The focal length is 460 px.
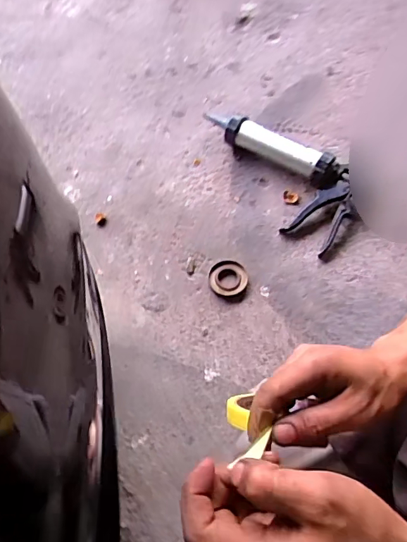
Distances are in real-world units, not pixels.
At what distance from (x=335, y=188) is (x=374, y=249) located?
0.470 feet

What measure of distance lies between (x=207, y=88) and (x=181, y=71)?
87 millimetres

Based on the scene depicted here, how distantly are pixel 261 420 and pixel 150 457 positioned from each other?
49.8 cm

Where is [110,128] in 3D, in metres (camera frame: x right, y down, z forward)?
(-0.219, -0.335, 1.095)

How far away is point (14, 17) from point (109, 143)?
1.946ft

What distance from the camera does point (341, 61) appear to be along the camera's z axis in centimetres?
114.7

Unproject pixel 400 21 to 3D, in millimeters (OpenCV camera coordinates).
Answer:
(495, -627, 1197)

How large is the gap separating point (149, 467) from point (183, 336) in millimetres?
238

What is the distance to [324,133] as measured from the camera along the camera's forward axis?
1.042 meters

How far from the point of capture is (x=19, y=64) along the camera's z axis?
1220 millimetres

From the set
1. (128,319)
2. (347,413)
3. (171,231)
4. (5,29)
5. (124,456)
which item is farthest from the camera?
(5,29)

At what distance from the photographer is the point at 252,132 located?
99.6cm

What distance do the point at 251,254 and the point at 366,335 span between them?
268 millimetres

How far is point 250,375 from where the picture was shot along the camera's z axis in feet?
2.666

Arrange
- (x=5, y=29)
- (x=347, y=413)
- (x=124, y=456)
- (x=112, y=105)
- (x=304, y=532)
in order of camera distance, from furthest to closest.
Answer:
(x=5, y=29) → (x=112, y=105) → (x=124, y=456) → (x=347, y=413) → (x=304, y=532)

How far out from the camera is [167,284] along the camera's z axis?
2.973 ft

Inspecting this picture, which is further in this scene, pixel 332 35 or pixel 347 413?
pixel 332 35

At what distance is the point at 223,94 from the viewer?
1118mm

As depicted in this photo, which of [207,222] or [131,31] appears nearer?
[207,222]

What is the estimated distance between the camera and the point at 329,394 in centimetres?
32.6

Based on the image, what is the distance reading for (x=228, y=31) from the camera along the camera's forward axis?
1233mm

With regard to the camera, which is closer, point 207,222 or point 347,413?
point 347,413

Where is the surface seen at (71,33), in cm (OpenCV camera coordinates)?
(-35.3, -63.4, 126.1)
